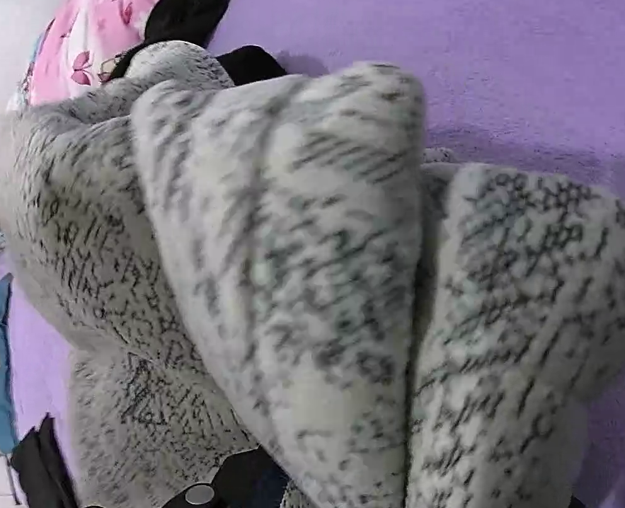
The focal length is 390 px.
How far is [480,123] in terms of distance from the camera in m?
0.170

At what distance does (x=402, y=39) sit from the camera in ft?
0.701

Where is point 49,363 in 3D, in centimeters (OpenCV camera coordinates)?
(-59.7, 20.2, 69.2)

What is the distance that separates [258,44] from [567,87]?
301 millimetres

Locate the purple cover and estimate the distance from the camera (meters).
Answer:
[572,31], 0.139 meters

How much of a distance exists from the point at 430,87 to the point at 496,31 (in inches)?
2.00

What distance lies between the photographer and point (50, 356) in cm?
69.1

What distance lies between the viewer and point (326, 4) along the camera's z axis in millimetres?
282

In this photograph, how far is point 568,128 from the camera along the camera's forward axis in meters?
0.140

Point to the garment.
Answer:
[319, 296]

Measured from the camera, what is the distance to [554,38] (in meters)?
0.145

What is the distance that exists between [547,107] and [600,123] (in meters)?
0.026

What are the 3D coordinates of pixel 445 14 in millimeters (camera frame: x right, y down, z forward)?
(71, -150, 193)

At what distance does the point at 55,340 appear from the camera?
66.1 cm

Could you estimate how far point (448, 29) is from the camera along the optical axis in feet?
0.623
